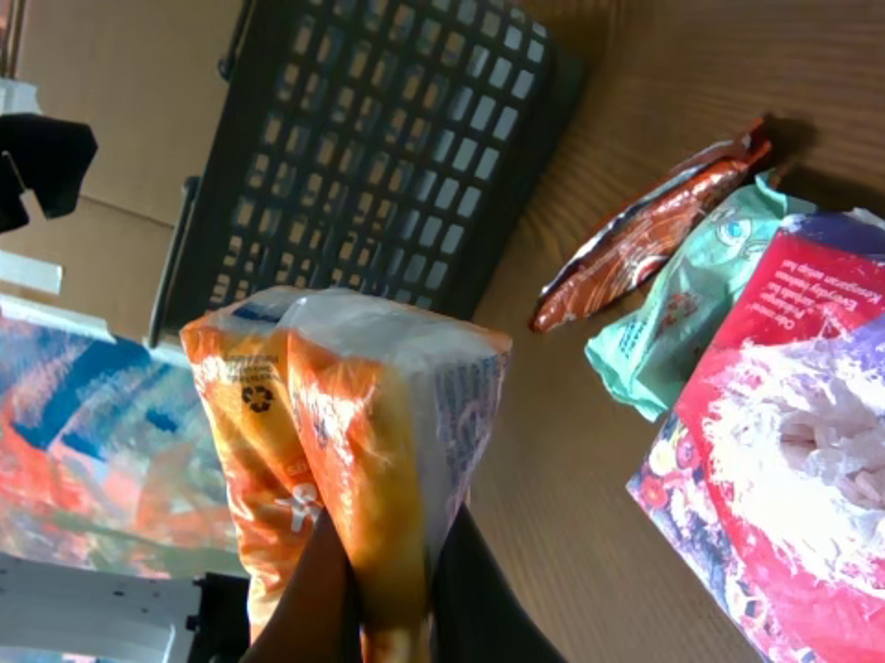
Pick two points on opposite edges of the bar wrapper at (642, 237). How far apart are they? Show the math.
Actual span ≈ 16.5 cm
Edge pixels: (530, 327), (765, 139)
Apparent span = √((765 − 530)² + (327 − 139)²) = 301 px
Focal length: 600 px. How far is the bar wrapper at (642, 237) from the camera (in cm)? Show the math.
Distance from the camera = focal length × actual span / apparent span = 600 × 16.5 / 301 = 32.9 cm
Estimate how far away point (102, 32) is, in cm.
82.8
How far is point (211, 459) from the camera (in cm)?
114.9
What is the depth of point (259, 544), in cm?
9.7
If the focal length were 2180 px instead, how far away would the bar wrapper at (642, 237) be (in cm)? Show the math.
Distance from the camera = focal length × actual span / apparent span = 2180 × 16.5 / 301 = 119.5 cm
